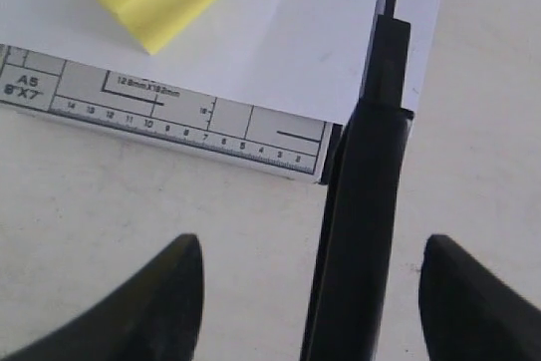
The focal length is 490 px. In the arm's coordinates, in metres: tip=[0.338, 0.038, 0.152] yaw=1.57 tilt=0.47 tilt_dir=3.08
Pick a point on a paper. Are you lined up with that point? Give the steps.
Paper: at (280, 44)
Spot straight below the gripper: (299, 228)
Error right in the image ~ -0.012 m
Error up in the image ~ 0.101 m
Image right, in the arm's axes = (cos(yaw), sin(yaw)) = (cos(1.57), sin(1.57)) = (0.001, 1.000)
Image up, in the arm's axes = (-sin(yaw), cos(yaw)) = (-1.000, 0.001)
Move = error right * image right + error up * image up = -0.012 * (0.001, 1.000) + 0.101 * (-1.000, 0.001) = (-0.101, -0.012) m
New position = tip + move = (0.338, 0.038) + (-0.101, -0.012) = (0.237, 0.026) m
Distance to move = sqrt((-0.101)**2 + (-0.012)**2) = 0.102 m
Lined up (within 0.02 m)? 0.102 >= 0.02, so no
